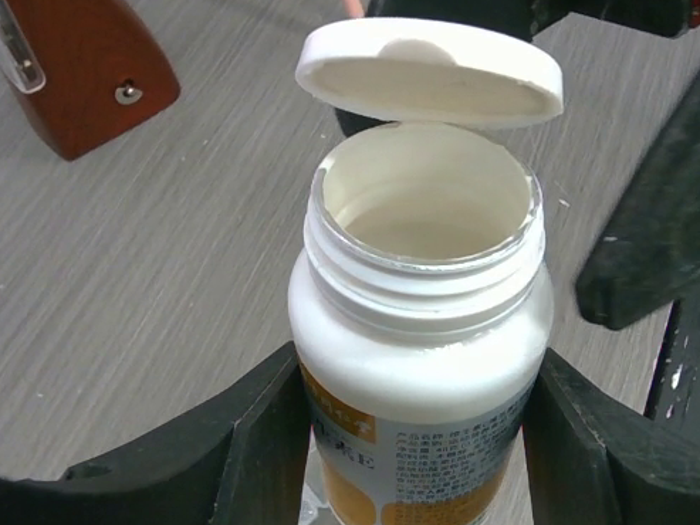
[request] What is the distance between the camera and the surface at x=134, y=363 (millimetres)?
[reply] 422 millimetres
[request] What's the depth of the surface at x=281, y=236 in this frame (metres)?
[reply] 0.457 metres
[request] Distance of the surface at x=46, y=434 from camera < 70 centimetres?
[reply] Yes
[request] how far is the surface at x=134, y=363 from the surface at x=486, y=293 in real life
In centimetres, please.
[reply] 37.5 centimetres
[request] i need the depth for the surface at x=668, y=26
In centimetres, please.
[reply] 14.7 centimetres
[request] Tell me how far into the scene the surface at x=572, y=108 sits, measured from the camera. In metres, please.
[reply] 0.491 metres
